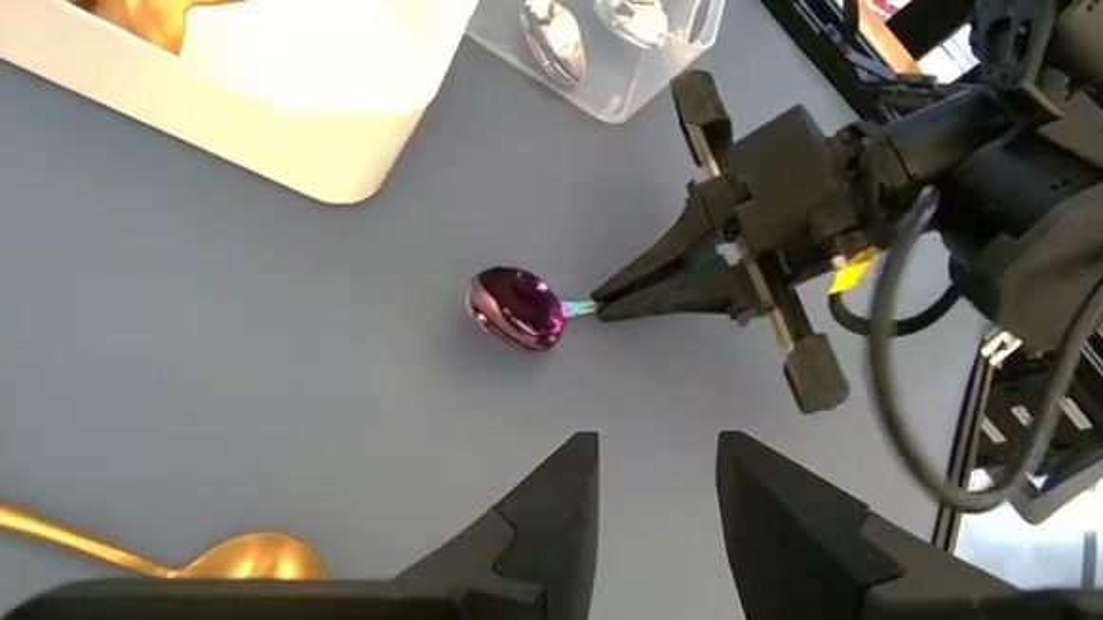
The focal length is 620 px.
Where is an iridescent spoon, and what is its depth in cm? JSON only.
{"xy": [514, 307], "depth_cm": 28.4}
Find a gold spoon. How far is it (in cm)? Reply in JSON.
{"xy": [261, 554], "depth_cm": 21.6}
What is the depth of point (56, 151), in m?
0.234
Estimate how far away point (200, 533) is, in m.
0.219
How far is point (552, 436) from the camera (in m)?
0.304
